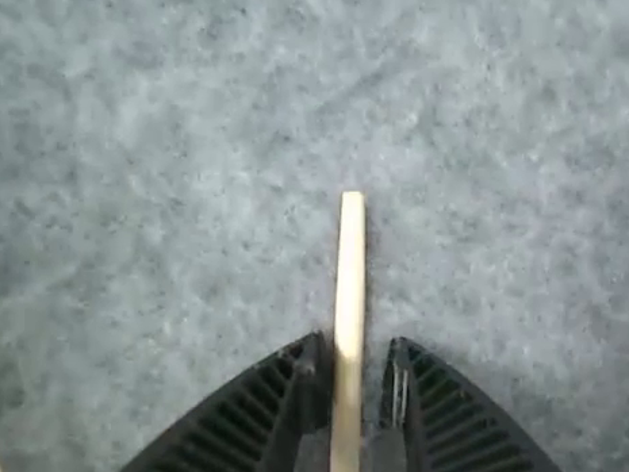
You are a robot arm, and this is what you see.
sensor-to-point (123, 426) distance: 121mm
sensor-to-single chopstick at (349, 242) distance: 121mm
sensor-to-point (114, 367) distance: 122mm
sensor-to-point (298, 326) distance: 122mm
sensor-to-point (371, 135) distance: 127mm
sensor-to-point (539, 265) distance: 122mm
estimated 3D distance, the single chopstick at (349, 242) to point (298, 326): 20mm
